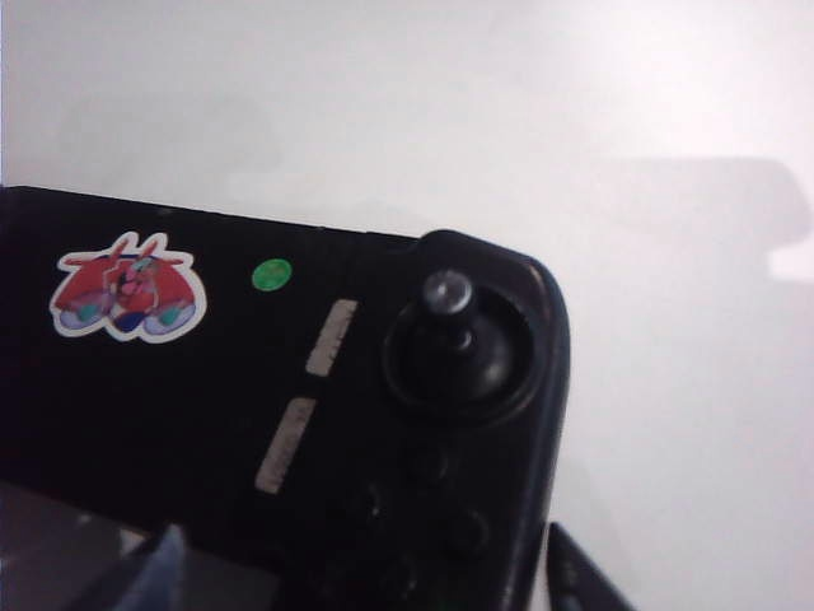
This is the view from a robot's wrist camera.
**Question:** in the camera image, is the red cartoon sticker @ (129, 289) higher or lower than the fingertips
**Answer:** higher

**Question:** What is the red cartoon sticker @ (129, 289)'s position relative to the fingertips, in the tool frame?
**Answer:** left: 2.6in / up: 0.3in / forward: 2.6in

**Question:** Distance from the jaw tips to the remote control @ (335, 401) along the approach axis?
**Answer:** roughly 1.1in

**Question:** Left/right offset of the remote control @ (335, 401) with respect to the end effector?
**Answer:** left: 0.3in

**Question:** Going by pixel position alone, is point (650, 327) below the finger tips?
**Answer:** no

